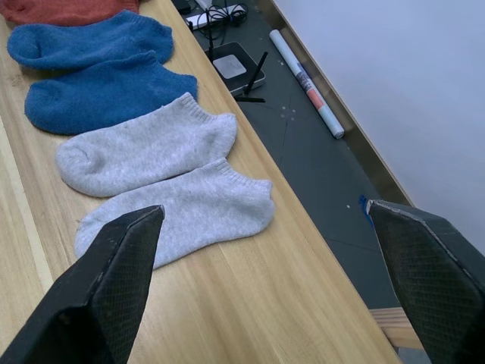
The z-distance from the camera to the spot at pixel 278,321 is 11 inches.
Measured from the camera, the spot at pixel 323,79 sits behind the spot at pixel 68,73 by 34 inches.
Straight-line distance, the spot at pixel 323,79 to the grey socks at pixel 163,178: 42 inches.
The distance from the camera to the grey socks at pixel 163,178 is 13 inches.
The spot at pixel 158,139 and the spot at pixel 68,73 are 6 inches apart.
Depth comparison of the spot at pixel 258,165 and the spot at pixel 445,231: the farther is the spot at pixel 258,165.
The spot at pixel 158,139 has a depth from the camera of 13 inches.
